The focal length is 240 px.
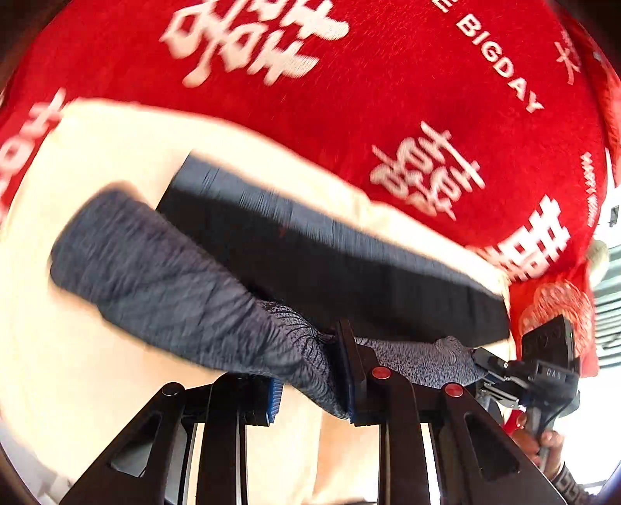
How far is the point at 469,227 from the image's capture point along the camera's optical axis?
14.89 inches

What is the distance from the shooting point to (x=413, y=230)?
0.339 metres

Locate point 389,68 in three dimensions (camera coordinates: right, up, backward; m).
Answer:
(0.086, 0.223, -0.194)

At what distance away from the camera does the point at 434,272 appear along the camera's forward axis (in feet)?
1.101

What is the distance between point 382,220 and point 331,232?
90 mm

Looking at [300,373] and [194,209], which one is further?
[194,209]

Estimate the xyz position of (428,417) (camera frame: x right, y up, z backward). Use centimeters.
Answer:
(4.0, -5.3, -6.4)

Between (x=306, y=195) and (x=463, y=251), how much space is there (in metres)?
0.341

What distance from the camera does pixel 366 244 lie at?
288mm

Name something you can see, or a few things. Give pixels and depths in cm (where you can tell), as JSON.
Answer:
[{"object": "grey leaf-patterned hem band", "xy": [175, 288]}, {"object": "cream sheet", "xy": [117, 155]}, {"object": "pants", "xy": [349, 272]}, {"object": "red blanket", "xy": [388, 97], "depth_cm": 22.2}]

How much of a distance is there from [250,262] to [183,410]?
16.1cm

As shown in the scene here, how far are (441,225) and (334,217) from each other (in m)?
0.228

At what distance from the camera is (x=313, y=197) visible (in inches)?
10.75

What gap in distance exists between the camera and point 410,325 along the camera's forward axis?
0.278 meters

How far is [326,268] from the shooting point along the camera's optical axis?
252mm

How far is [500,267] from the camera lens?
0.515 m

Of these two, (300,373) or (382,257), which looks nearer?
(300,373)

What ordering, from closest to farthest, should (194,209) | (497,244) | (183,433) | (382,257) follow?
(183,433) → (194,209) → (382,257) → (497,244)
